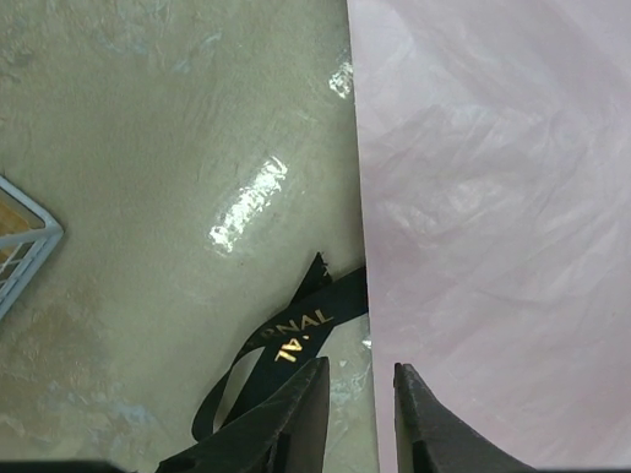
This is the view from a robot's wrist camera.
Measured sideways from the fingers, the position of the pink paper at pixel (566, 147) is 0.087 m to the right.
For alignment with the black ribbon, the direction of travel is left.
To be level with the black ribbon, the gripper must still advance 0.063 m.
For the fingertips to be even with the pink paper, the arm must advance 0.104 m.
